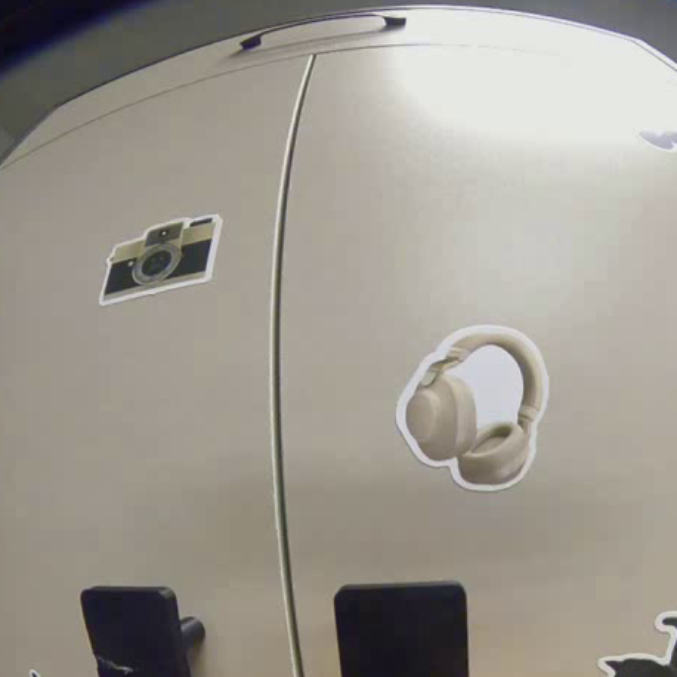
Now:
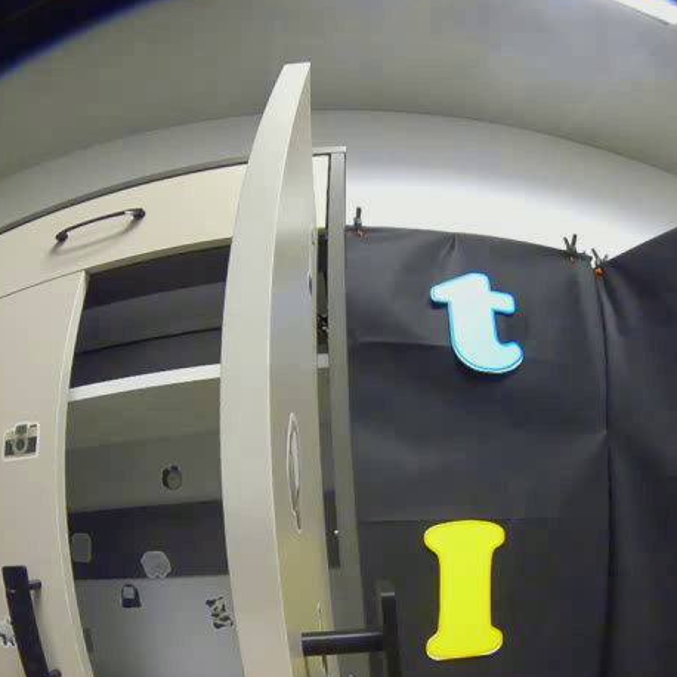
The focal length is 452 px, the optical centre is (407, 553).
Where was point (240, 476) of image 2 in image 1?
moved
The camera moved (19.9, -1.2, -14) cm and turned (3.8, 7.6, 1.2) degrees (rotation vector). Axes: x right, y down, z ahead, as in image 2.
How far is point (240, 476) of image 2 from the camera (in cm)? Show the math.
In image 1: it moved, so can't triangulate
Depth ≈ 10.5 cm
